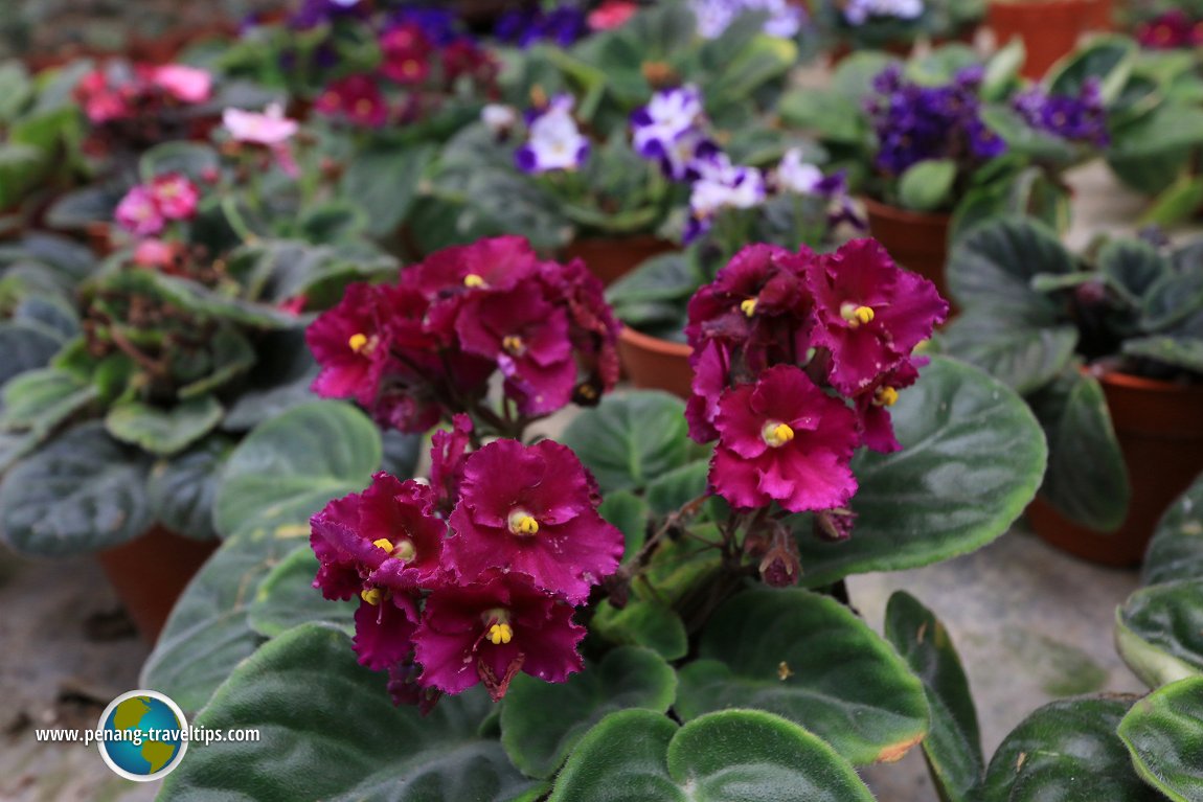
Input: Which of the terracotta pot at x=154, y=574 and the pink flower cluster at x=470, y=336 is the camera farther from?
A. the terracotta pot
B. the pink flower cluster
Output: A
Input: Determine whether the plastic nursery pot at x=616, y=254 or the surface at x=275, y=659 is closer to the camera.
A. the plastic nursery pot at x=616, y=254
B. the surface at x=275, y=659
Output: B
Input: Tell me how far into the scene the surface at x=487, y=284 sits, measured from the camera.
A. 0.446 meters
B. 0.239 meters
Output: A
